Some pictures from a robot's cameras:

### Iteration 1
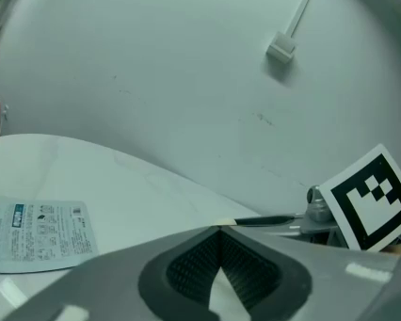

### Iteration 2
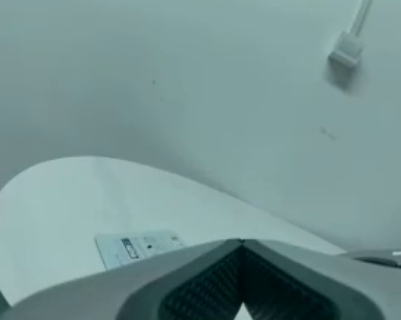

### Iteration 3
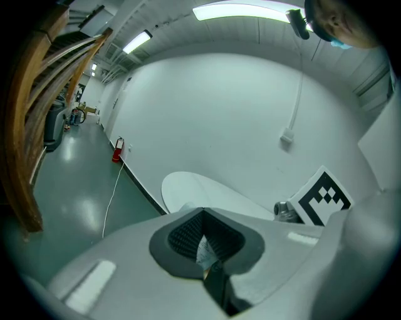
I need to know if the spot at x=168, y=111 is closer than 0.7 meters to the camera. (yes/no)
No.
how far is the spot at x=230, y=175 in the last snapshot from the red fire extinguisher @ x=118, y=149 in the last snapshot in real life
About 1.776 meters.
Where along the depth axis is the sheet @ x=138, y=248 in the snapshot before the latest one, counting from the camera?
About 0.322 meters.
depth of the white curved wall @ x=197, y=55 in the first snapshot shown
About 0.414 meters.
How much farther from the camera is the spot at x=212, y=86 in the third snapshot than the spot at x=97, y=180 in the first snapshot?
0.536 meters.
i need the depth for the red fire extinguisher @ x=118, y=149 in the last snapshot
About 1.307 meters.
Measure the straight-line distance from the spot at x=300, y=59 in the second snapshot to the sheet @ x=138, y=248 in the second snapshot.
About 0.632 meters.
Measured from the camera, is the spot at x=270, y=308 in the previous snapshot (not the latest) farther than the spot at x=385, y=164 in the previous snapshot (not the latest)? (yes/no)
No.
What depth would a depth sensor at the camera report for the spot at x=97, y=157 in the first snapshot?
About 0.341 meters.
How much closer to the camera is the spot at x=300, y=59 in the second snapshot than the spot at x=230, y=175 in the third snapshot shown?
0.147 meters.
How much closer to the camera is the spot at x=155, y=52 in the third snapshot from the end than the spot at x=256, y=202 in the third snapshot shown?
0.209 meters.
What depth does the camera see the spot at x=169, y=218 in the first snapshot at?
About 0.277 meters.
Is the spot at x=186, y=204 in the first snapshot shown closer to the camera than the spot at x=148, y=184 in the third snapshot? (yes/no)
Yes.
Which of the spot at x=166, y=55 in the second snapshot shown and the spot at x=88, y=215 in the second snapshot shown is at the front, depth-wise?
The spot at x=88, y=215 in the second snapshot shown.
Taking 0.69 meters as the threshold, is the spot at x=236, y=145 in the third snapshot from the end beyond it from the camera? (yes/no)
No.
